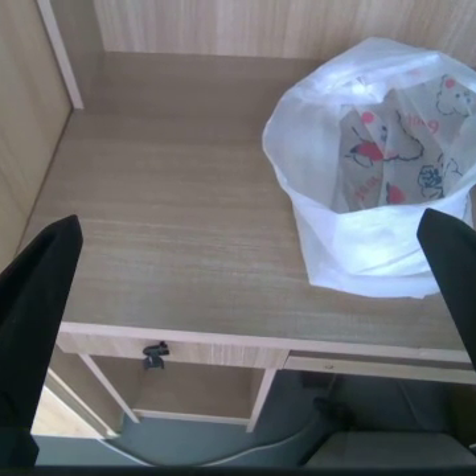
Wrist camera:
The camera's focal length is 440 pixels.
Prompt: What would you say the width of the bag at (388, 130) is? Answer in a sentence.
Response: The width across the bag at (388, 130) works out to 24.0 cm.

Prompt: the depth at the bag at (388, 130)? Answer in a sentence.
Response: The distance between the lens and the bag at (388, 130) is 58.1 cm.

